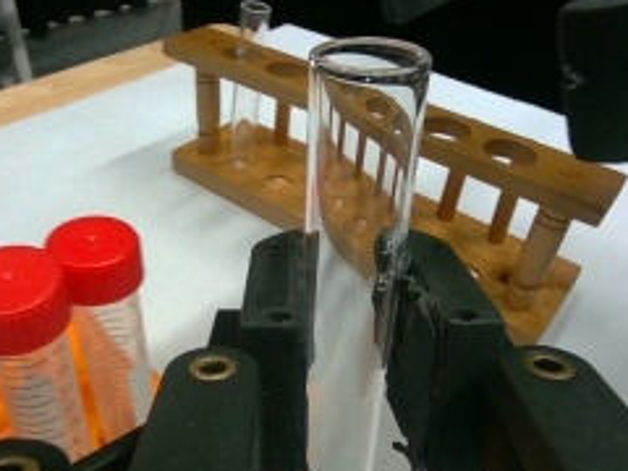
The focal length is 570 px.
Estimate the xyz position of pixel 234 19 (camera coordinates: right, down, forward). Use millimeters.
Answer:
(-198, -530, 1412)

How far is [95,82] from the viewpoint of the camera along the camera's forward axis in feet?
1.669

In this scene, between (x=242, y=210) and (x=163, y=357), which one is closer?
(x=163, y=357)

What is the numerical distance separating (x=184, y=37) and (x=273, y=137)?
0.085 m

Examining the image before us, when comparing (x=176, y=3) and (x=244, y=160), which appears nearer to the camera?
(x=244, y=160)

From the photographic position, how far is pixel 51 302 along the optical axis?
10.5 centimetres

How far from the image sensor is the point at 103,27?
2.259 m

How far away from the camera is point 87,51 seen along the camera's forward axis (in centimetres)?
206.5

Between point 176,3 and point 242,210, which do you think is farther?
point 176,3

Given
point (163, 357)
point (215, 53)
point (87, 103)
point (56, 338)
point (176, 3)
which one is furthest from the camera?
point (176, 3)

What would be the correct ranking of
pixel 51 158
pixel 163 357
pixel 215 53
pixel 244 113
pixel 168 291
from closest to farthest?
pixel 163 357 → pixel 168 291 → pixel 215 53 → pixel 244 113 → pixel 51 158

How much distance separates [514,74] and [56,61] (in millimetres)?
1637

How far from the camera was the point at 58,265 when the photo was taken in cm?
11.2

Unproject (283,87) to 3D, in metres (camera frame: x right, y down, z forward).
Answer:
(-0.015, -0.072, 0.282)

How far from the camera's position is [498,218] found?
0.304m

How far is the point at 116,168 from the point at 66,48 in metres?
1.974

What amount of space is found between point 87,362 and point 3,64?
214.1cm

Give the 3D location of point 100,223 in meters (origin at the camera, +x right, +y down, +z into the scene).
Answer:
(-0.049, -0.003, 0.129)

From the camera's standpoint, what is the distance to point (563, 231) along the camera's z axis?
0.243 metres

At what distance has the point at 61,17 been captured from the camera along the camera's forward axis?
7.105ft

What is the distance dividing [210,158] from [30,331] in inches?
10.29

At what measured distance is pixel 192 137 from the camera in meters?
0.404

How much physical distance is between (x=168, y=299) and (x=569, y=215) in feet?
0.601
